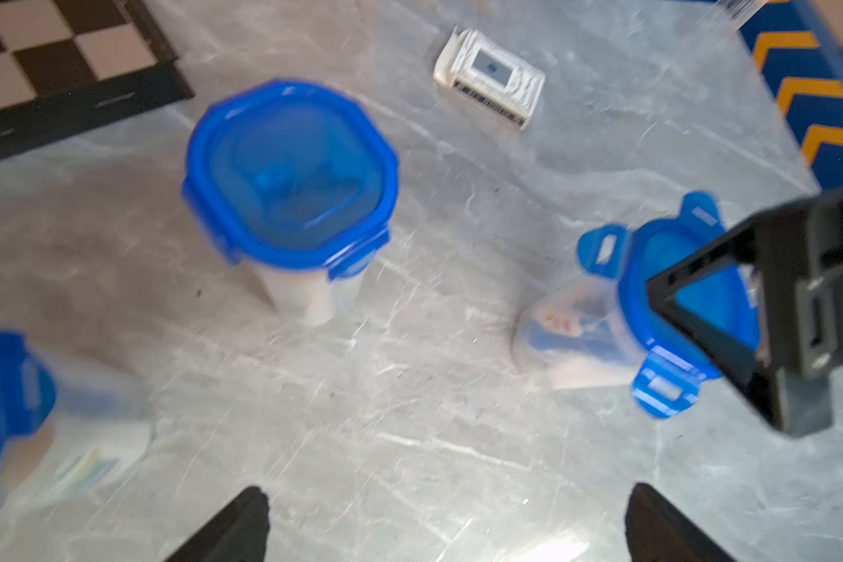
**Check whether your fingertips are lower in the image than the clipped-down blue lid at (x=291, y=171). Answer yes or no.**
Yes.

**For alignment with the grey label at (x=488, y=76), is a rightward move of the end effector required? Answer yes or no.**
Yes

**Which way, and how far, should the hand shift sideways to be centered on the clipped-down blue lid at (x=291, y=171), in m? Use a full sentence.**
The side offset from the fingertips to the clipped-down blue lid at (x=291, y=171) works out to 0.068 m left.

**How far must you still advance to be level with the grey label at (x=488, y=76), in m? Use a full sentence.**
The gripper's remaining advance to be level with the grey label at (x=488, y=76) is 0.375 m.

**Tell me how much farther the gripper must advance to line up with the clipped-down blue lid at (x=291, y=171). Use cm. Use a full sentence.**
Depth-wise, along the approach, the clipped-down blue lid at (x=291, y=171) lies in front of the fingers by 10.7 cm.

